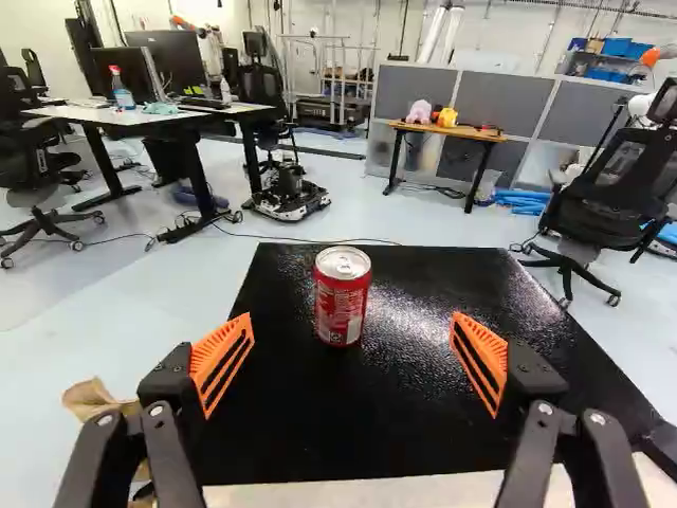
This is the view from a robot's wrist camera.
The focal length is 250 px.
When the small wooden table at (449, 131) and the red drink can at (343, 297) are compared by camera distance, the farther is the small wooden table.
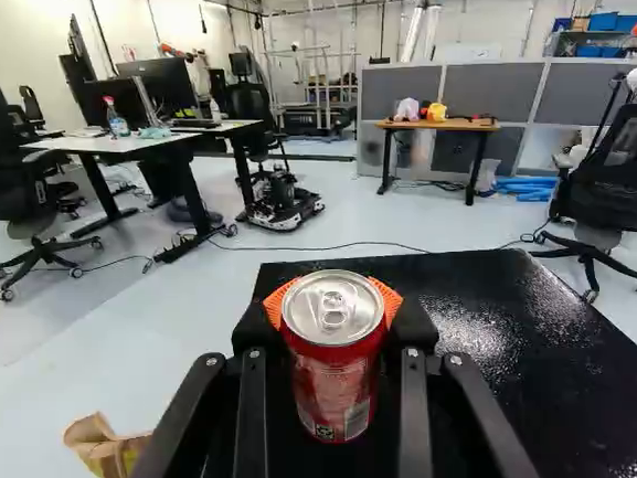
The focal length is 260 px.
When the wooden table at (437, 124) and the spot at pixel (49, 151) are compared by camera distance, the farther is the wooden table at (437, 124).
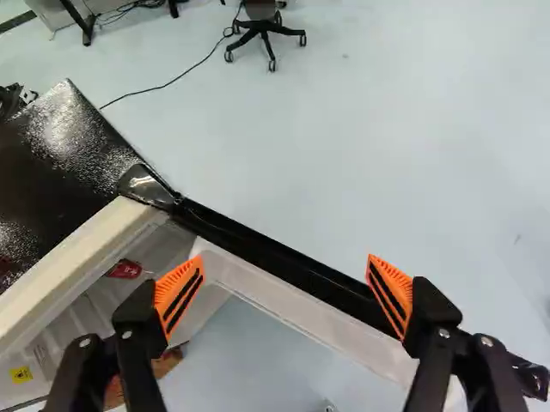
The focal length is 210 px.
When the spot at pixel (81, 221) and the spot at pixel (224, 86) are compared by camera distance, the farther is the spot at pixel (224, 86).
